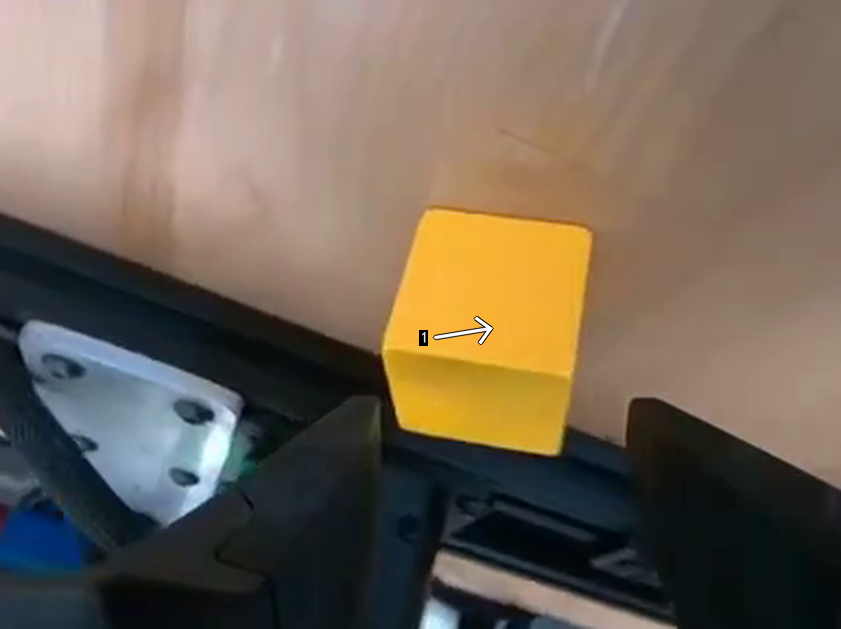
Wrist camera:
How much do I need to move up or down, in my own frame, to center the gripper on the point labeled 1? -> up by 0.017 m
